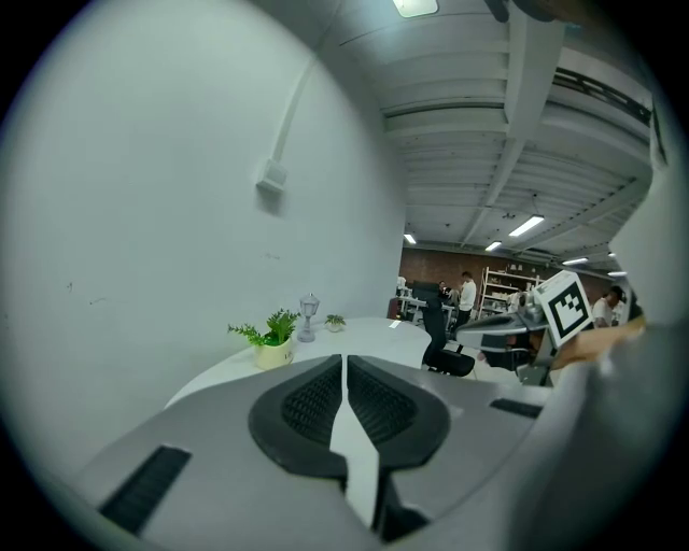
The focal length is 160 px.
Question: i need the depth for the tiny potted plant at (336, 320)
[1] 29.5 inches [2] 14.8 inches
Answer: 1

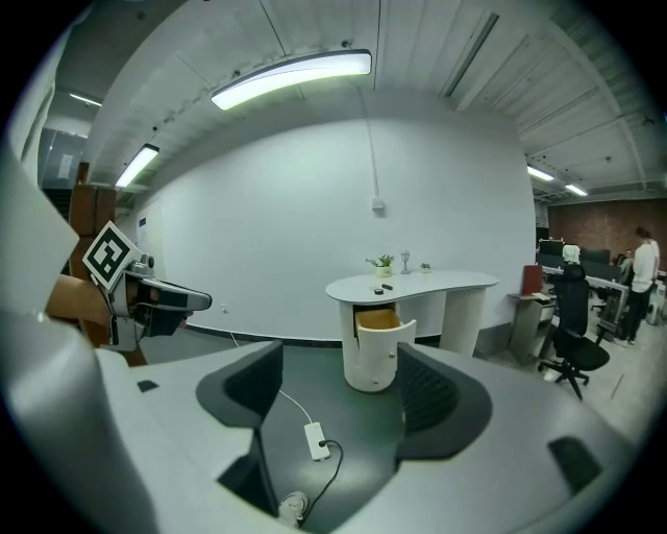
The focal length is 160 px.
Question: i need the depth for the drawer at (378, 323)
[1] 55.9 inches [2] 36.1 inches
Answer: 2

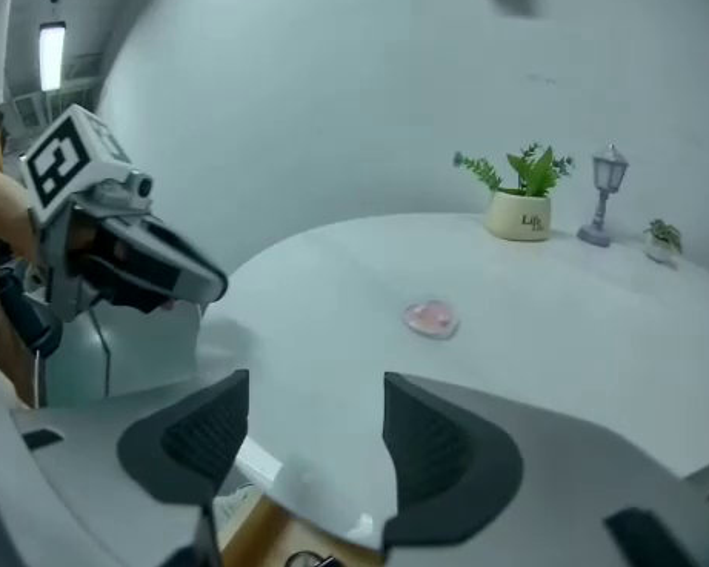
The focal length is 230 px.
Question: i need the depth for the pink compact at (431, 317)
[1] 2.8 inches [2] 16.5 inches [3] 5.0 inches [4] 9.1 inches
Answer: 4

